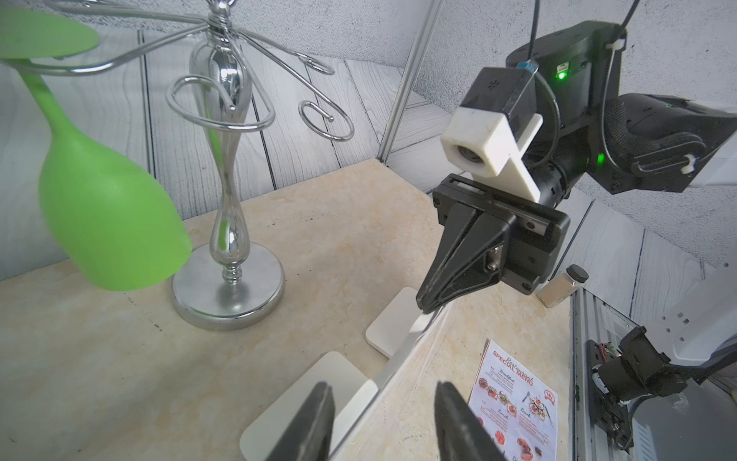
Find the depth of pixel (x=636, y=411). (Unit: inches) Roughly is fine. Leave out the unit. 19
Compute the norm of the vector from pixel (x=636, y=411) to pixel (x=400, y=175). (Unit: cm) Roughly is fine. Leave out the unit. 78
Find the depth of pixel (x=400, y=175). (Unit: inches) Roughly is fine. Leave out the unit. 35
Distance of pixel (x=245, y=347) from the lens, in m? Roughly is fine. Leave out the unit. 0.34
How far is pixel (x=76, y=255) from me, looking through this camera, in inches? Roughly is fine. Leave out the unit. 8
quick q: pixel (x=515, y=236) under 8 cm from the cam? No.
